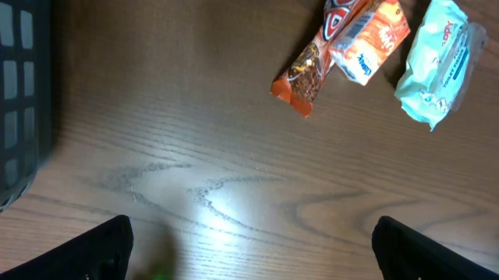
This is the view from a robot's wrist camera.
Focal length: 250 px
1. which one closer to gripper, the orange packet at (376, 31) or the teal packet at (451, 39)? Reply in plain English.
The orange packet — that one's closer.
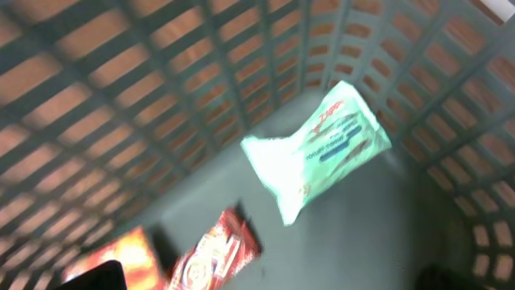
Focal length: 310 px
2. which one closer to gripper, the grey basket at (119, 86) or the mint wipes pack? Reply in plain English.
The grey basket — that one's closer.
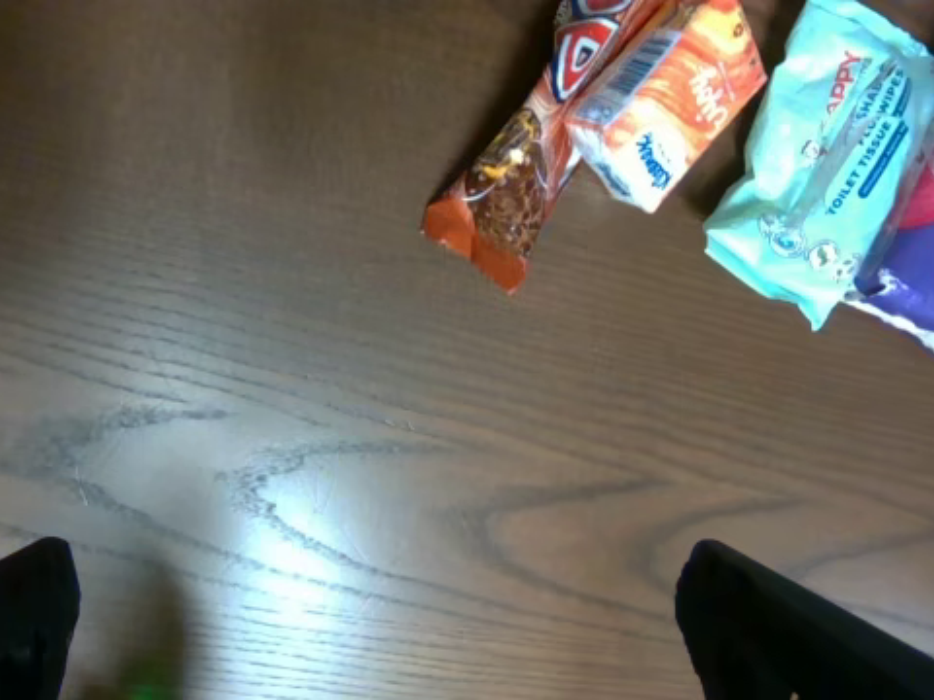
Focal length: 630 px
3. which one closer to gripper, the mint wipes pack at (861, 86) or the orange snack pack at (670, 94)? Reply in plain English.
The orange snack pack — that one's closer.
